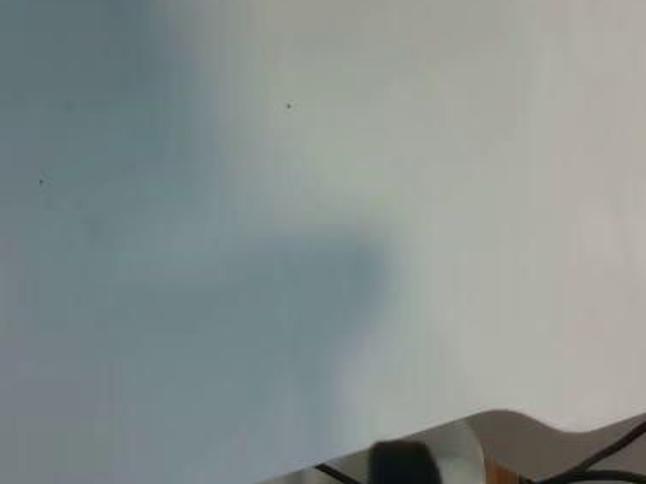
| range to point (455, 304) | 15.6 inches |
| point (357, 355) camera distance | 14.8 inches |
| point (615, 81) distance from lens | 16.4 inches |
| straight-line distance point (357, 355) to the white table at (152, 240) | 4.2 inches |
